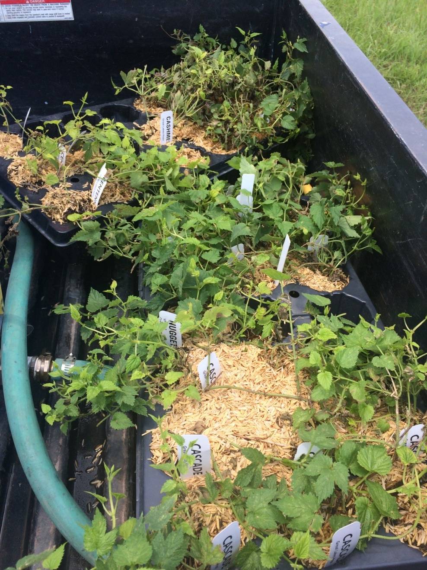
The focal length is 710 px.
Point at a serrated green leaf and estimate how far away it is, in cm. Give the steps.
Location: (383, 500)
Edges: (367, 480), (397, 518)
Apparent span = sqrt((397 - 367)^2 + (518 - 480)^2) = 48 px
Physical span: about 5.1 cm
Depth = focal length * physical span / apparent span = 710 * 5.1 / 48 = 75.4 cm
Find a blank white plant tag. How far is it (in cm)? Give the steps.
Location: (283, 255)
Edges: (275, 284), (288, 235)
Apparent span = sqrt((288 - 275)^2 + (284 - 235)^2) = 51 px
Physical span: about 7.1 cm
Depth = focal length * physical span / apparent span = 710 * 7.1 / 51 = 98.8 cm
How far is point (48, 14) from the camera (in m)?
1.337
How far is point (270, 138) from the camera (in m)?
1.283
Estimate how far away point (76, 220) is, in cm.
105.5
